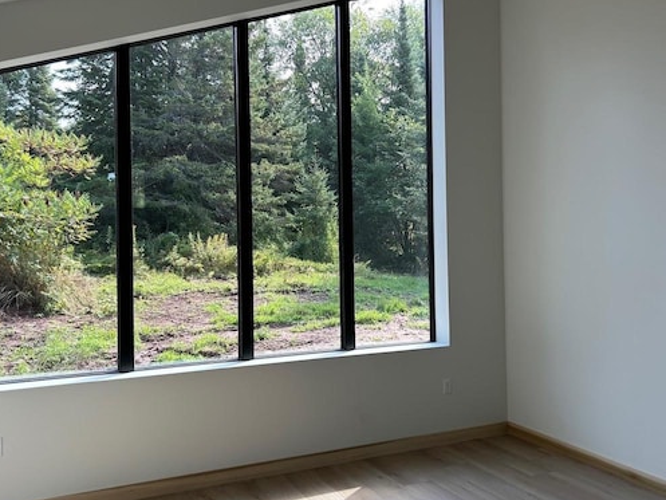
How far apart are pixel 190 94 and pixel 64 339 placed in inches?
61.1

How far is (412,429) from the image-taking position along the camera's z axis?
451 cm

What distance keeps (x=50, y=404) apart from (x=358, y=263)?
6.51ft

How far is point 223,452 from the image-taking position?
13.1 feet

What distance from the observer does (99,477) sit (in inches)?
147

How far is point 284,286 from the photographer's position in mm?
4335

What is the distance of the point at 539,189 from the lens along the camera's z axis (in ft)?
14.6

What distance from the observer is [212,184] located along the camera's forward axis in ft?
13.6

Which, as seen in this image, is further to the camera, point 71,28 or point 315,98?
point 315,98

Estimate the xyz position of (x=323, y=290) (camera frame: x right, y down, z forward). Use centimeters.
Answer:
(-6, 25, 445)

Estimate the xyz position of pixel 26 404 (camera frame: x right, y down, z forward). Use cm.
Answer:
(-157, 79, 361)

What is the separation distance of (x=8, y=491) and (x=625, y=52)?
3.98 metres

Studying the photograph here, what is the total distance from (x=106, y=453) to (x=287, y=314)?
4.24 ft

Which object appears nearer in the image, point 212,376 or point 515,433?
point 212,376

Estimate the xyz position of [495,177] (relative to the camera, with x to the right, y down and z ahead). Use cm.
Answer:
(109, -49, 472)

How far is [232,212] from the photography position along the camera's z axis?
4200 millimetres

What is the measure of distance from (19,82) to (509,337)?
3.38m

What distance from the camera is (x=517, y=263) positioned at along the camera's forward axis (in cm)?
465

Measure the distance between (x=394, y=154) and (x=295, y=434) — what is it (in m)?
1.89

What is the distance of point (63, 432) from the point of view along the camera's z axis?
367 cm
